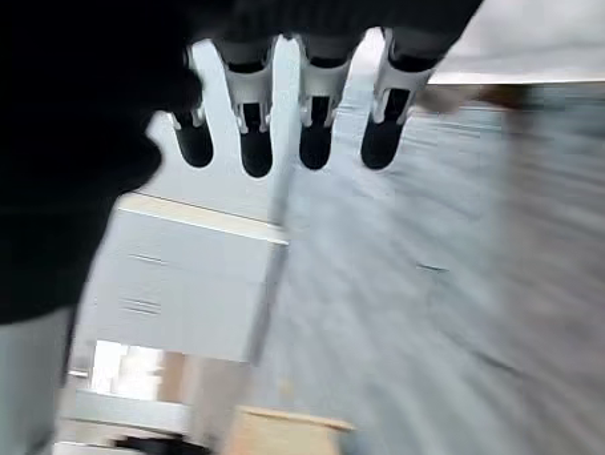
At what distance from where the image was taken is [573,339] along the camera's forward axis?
31.28 inches

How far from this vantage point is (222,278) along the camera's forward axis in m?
2.668

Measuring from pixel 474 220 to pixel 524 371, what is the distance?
0.362 metres

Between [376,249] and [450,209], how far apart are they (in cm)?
38.1

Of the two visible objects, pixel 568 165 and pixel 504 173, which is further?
pixel 504 173

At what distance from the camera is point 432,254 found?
121.4cm

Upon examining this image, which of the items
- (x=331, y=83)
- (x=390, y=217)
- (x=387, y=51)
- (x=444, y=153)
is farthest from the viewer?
(x=390, y=217)

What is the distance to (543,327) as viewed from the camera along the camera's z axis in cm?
85.8

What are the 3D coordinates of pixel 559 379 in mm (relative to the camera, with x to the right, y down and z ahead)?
(450, 271, 806)

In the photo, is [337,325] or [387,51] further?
[337,325]

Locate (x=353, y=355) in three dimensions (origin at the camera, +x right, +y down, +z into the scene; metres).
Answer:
(0.180, 0.467, 1.553)

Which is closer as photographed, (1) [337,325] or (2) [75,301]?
(2) [75,301]

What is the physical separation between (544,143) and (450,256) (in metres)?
0.342

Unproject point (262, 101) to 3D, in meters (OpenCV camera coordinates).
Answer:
(-0.016, -0.051, 0.170)

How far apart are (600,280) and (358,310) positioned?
880mm

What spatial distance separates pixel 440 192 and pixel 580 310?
1.659ft

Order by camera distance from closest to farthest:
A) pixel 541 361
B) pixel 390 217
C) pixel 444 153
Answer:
pixel 541 361 < pixel 444 153 < pixel 390 217

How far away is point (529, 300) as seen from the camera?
0.896m

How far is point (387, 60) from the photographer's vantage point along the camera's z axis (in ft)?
0.428

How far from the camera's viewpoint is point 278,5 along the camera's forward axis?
3.27 inches

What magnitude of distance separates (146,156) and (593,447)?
89.6 cm

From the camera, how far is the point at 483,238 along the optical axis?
104.0cm

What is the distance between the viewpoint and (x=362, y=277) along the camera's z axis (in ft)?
5.186
